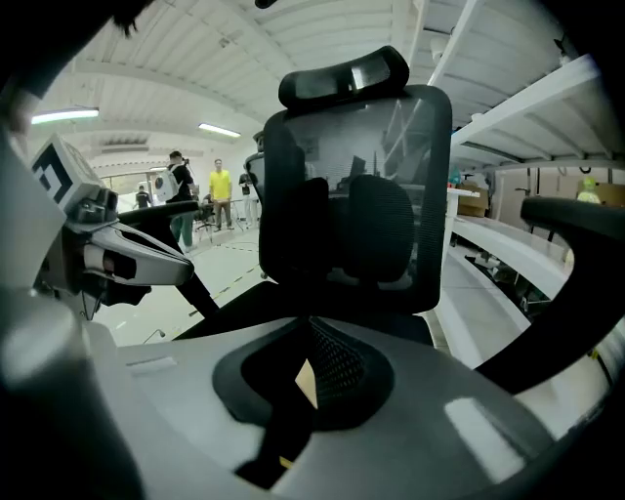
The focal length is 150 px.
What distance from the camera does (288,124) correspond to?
340 millimetres

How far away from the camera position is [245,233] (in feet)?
8.836

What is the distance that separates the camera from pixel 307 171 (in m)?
0.334

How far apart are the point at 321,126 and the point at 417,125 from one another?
0.719ft

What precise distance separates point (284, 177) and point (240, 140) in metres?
4.523

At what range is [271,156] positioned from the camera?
37.0 centimetres

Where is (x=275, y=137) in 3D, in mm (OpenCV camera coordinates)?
(-100, -313, 359)

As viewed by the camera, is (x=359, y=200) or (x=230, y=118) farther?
(x=230, y=118)

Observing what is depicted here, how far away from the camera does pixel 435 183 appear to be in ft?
0.701

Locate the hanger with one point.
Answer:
(306, 383)

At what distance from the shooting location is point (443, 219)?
22.1 centimetres

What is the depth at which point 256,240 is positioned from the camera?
2.235m

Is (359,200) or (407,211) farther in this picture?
(359,200)

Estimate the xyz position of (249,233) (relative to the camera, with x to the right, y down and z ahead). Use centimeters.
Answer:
(-115.1, -23.5, 264.1)

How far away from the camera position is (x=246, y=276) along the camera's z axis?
1208 millimetres

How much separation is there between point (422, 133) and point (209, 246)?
2592 millimetres

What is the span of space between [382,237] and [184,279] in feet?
1.075

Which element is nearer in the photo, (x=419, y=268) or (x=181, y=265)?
(x=181, y=265)
